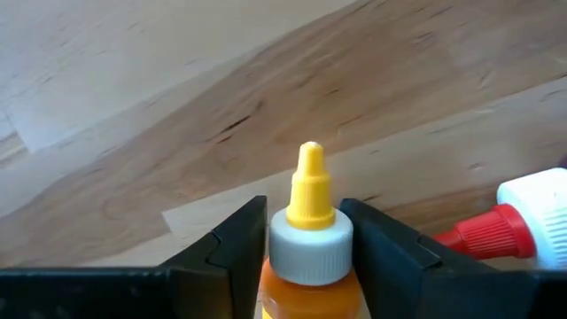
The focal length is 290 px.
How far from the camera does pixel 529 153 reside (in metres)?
0.087

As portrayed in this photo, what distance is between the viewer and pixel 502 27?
78 mm

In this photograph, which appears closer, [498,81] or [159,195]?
[498,81]

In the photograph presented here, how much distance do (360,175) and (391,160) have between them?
0.037 feet

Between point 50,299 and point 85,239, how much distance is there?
0.367ft

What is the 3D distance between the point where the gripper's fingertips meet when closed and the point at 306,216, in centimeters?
2.8

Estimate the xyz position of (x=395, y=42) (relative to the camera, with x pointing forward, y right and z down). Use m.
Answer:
(0.084, 0.032, -0.035)

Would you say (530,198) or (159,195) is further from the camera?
(159,195)

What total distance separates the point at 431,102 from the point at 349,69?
27 millimetres

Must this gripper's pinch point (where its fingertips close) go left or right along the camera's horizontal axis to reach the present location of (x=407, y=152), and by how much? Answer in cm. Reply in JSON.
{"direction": "right", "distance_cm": 2.9}

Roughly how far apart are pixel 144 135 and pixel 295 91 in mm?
58

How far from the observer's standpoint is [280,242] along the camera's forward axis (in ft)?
0.266

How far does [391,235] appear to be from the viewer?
75 mm

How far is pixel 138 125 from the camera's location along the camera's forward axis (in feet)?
0.344

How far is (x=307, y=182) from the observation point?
0.271 feet

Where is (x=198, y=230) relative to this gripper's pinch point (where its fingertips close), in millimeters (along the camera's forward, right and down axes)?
(6, -45, 9)

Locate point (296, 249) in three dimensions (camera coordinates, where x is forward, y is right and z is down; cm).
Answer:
(7.8, 0.3, 2.4)

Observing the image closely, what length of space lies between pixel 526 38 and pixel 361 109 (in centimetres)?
4.8

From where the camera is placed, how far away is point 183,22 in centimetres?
9.1

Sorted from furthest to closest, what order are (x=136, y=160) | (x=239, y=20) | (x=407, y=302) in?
(x=136, y=160) → (x=239, y=20) → (x=407, y=302)

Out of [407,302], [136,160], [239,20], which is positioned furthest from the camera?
[136,160]

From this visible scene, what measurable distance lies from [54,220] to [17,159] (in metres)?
0.030

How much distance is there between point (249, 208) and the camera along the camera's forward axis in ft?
0.302

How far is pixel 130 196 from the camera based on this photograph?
11.5cm

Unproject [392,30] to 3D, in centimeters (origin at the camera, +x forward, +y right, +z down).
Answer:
(8.3, 3.1, -3.8)

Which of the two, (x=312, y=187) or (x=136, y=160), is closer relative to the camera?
(x=312, y=187)
